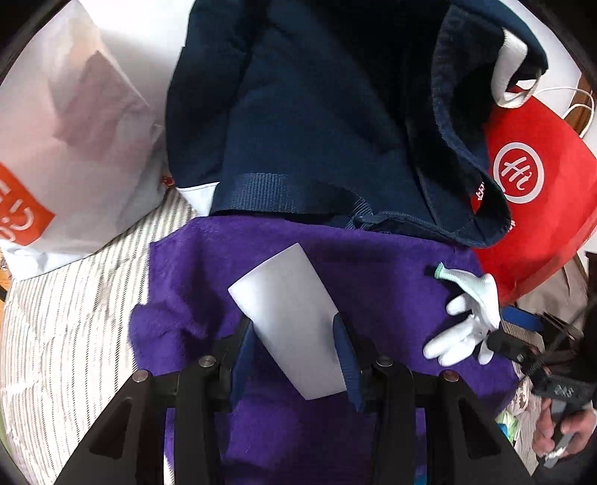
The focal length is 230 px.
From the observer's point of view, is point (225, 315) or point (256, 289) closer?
point (256, 289)

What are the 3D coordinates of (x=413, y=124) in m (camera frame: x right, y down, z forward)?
(0.126, -0.143, 0.189)

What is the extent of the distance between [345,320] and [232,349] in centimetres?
5.6

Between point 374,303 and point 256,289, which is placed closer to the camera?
point 256,289

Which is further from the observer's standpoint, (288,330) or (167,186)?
(167,186)

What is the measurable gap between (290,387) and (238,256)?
0.10 m

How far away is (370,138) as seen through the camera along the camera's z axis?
20.8cm

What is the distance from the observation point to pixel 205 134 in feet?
0.54

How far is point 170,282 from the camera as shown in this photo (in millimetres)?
130

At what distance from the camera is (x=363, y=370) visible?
0.07 meters

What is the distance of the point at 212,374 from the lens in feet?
0.23

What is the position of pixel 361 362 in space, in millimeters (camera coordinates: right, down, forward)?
(24, 38, 76)

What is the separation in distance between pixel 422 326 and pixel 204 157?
257 mm

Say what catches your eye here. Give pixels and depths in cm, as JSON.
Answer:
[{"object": "white sponge", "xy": [291, 321], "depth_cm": 11.8}]

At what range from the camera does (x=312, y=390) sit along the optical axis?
0.368 feet

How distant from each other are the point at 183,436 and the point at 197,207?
0.17m

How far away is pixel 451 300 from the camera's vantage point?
222 millimetres

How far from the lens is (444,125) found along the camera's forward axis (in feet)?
0.43
